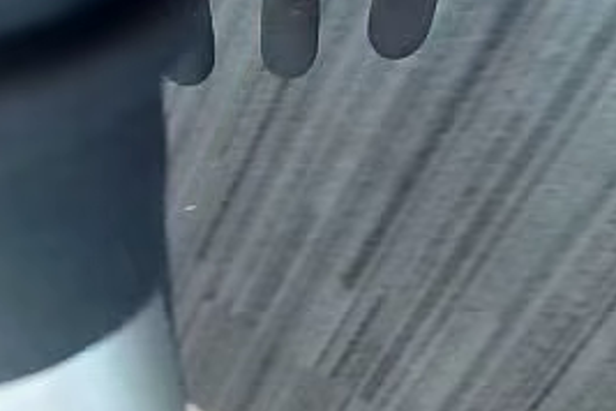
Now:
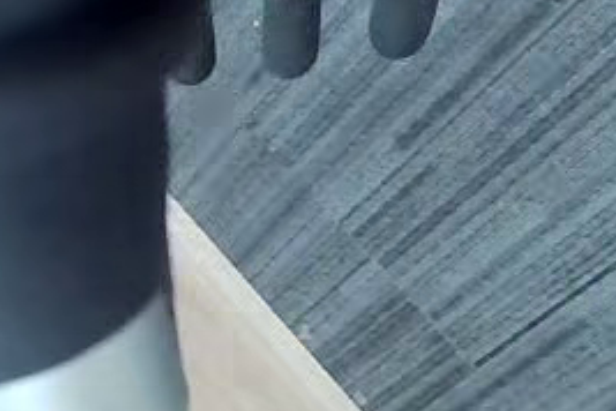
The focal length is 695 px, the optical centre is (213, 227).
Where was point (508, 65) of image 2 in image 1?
[418, 196]
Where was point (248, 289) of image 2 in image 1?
out of view
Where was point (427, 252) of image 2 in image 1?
[402, 378]
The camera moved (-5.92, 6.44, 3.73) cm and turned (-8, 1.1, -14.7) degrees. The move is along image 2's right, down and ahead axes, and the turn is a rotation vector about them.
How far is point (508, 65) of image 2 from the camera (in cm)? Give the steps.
Match in image 1: (418, 196)
Lens distortion: small
Corrected for the turn = (418, 196) rotated by (8, -1.1, 14.7) degrees = (419, 151)
Parallax in x = 419 - 508 = -89 px
Pixels from centre = 419 - 213 = 206 px
Depth = (focal length × move right - pixels from centre × move ahead) / parallax = (695 × (-5.92) - 206 × 3.73) / (-89) = (-4114.4 - 768.38) / (-89) = -4882.78 / (-89) = 54.9 cm
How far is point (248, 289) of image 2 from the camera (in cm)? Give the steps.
Match in image 1: out of view, so can't triangulate
Depth by eye ≈ 69.4 cm
